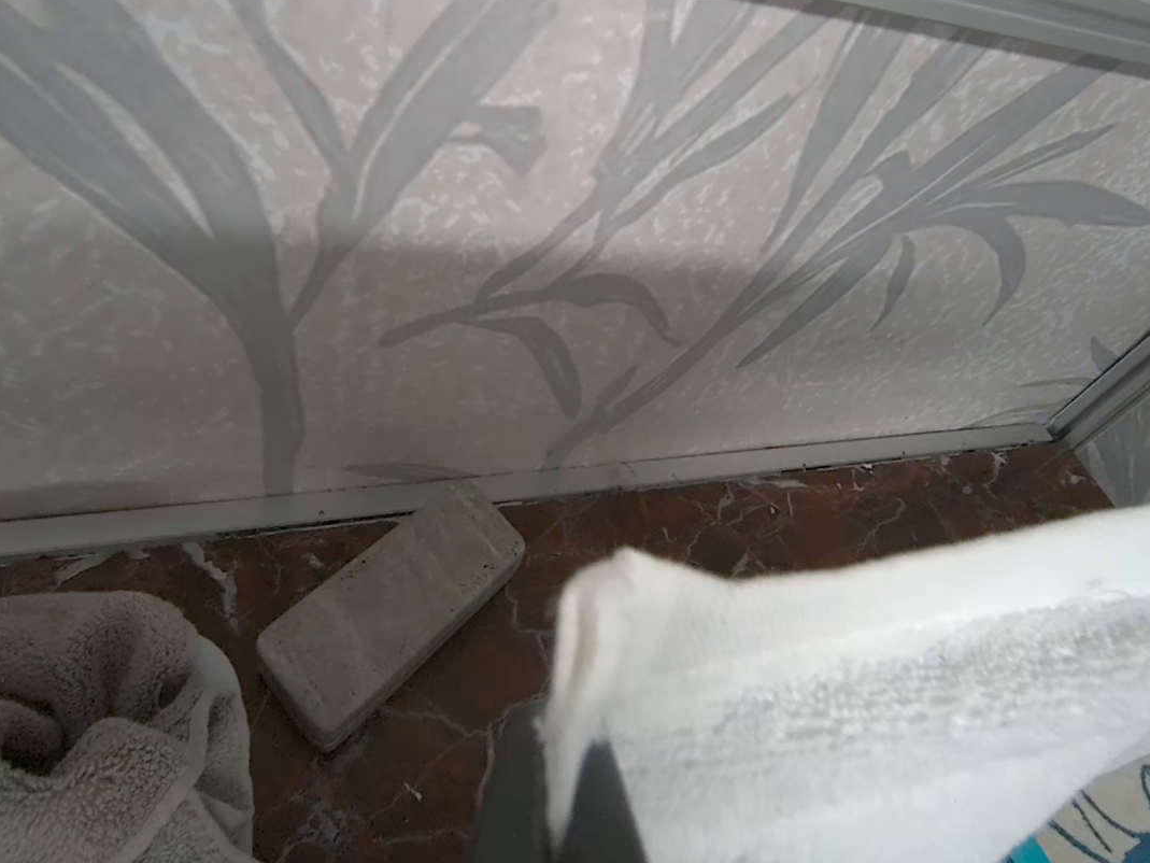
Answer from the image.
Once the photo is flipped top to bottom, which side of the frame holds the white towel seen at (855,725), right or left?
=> Right.
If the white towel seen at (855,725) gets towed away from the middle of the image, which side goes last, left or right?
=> Left.
